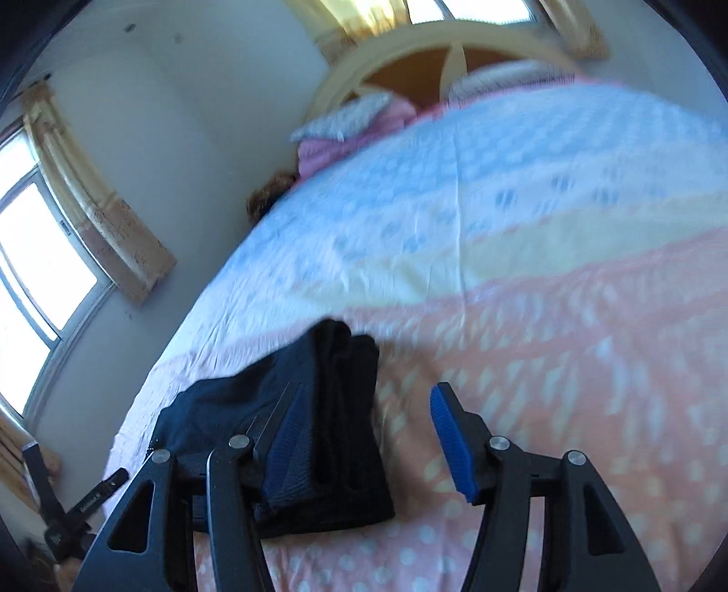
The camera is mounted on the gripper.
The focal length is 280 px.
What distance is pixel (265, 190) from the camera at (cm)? 146.0 cm
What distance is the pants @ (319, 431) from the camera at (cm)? 12.5 cm
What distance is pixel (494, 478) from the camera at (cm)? 6.1 cm
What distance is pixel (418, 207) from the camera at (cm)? 33.7 cm
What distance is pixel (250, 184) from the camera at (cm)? 174.9 cm
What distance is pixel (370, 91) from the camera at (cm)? 117.6 cm
